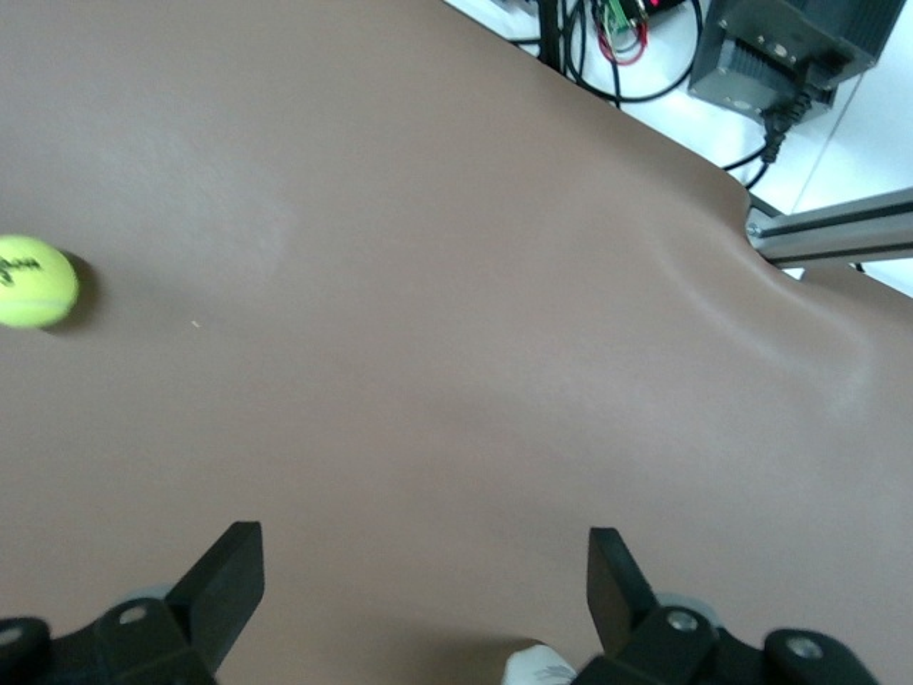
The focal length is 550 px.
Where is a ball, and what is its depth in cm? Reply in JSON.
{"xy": [30, 281], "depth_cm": 40.7}
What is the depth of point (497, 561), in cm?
53.4
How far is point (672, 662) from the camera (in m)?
0.09
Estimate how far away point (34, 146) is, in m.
0.45
